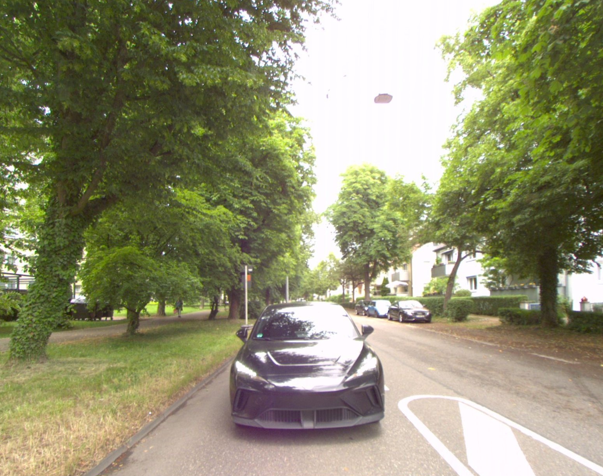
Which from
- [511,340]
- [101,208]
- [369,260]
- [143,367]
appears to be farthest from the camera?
[369,260]

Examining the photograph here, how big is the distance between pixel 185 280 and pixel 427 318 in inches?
595

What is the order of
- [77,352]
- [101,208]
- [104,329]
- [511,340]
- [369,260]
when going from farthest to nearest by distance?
[369,260]
[104,329]
[511,340]
[77,352]
[101,208]

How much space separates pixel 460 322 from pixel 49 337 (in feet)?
65.5

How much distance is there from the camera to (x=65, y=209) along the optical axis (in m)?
6.14

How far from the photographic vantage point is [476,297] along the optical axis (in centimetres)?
2602

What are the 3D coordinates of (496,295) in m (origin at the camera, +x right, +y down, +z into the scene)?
(14.13, 4.30, 25.70)

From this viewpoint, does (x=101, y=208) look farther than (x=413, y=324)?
No

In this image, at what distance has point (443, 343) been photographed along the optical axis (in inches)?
463

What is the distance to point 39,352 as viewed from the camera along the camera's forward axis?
6172mm

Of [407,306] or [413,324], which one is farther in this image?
[407,306]

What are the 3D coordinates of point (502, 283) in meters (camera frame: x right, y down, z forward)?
(15.15, 3.54, 26.97)

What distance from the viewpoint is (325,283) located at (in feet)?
252

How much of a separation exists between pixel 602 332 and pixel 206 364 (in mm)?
12267

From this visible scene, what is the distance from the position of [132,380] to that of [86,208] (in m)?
3.40

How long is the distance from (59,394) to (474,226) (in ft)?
43.9

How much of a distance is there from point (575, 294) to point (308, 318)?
22.9 metres

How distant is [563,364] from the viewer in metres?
8.15

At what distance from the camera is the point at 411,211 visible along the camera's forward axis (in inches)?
683

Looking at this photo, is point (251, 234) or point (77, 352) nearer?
point (77, 352)

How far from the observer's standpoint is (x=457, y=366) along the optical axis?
26.2ft

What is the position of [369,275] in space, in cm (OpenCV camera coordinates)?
(808, 463, 4230)

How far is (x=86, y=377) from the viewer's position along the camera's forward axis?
6.31 metres
